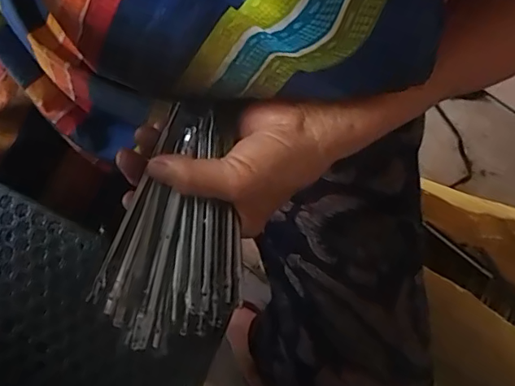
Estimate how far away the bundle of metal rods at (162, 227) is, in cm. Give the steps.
Endpoints: (233, 115), (129, 348)
True size ≈ 15.6 cm
Size in the image = √((233 − 129)² + (348 − 115)²) = 255 px
Focal length ≈ 490 px
Distance = focal length × true size / size in the image = 490 × 15.6 / 255 = 30.0 cm
